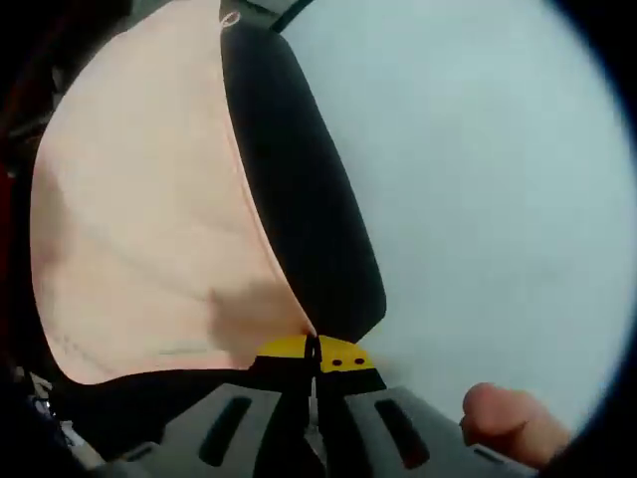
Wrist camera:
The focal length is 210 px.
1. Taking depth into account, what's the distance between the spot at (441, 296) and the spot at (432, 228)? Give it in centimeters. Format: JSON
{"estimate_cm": 14.6}
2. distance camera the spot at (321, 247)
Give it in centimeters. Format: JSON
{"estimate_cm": 37.4}
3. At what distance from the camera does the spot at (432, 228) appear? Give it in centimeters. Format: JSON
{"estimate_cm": 38.6}
